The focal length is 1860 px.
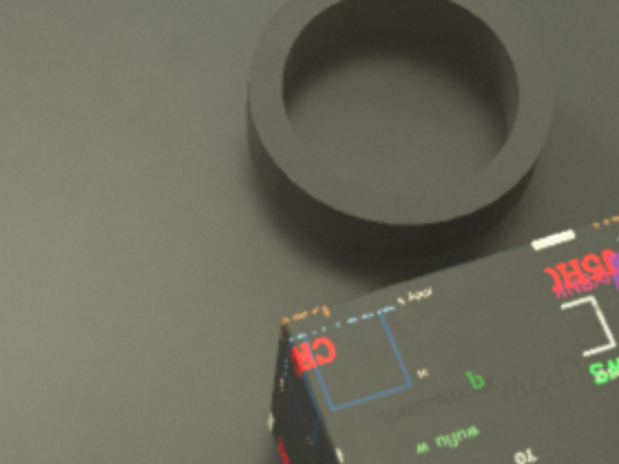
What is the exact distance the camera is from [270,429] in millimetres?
571

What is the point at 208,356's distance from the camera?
0.581 metres

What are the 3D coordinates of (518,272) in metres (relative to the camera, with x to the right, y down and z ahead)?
(0.056, 0.011, 0.510)

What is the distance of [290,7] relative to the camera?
612mm

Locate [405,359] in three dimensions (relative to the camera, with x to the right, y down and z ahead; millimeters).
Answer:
(25, 34, 497)

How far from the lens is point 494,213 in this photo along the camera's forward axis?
1.951 ft

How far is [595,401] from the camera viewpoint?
49.5cm

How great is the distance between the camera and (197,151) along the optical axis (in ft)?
2.011

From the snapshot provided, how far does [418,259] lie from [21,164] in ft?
0.437

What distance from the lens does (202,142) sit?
0.615 meters

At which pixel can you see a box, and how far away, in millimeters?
(586, 407), 494 millimeters

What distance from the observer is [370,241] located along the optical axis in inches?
23.29

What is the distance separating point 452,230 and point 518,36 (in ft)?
0.232
